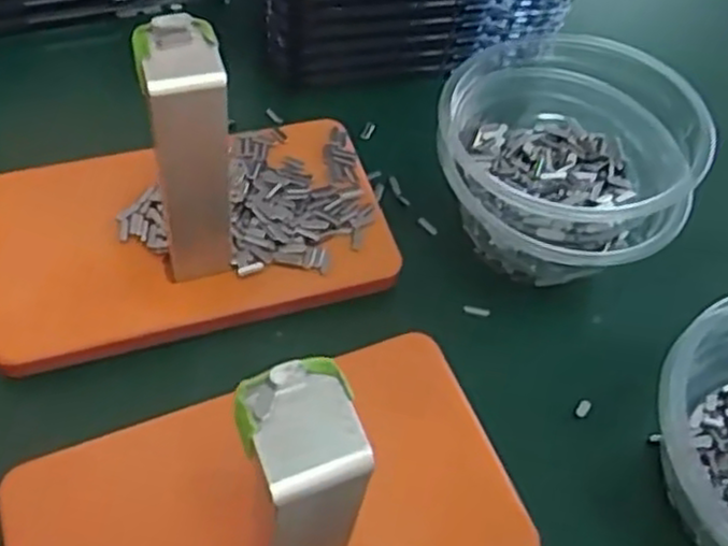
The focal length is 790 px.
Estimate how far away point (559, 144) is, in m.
0.329
